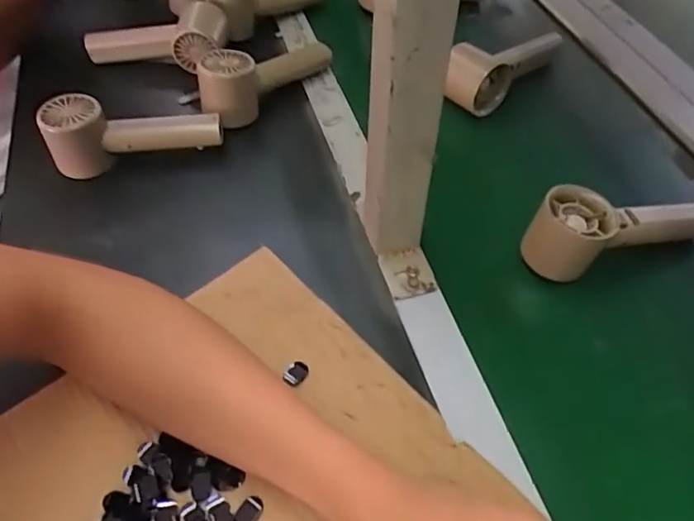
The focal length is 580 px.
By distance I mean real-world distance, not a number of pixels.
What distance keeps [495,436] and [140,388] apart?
0.916ft

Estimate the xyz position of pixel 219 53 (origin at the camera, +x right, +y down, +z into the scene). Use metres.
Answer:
(-0.127, -0.207, 0.578)

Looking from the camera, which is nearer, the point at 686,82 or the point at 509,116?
the point at 509,116

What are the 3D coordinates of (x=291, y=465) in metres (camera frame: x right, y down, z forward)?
(-0.031, 0.114, 0.322)

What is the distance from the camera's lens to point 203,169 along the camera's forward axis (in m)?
0.55

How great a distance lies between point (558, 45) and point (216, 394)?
53.9cm

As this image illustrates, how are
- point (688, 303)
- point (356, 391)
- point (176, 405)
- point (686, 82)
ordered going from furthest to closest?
point (686, 82)
point (688, 303)
point (356, 391)
point (176, 405)

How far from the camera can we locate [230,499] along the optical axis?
36.1 centimetres

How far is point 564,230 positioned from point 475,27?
43.0cm

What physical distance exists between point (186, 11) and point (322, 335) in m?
0.48

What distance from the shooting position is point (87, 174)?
21.39 inches

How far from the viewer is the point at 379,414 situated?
0.40m

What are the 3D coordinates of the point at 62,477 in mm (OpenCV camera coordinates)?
(-181, 138, 368)

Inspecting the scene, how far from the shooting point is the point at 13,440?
1.263ft

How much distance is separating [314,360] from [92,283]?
159 millimetres

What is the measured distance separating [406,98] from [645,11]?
74.4cm

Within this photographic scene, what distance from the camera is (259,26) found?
0.69 metres

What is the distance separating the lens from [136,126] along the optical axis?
0.54 metres

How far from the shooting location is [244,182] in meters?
0.55

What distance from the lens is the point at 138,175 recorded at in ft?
1.78

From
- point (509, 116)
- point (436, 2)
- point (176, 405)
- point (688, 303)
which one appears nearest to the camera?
point (436, 2)

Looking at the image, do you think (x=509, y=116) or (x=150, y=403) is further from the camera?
(x=509, y=116)

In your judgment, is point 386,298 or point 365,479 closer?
point 365,479
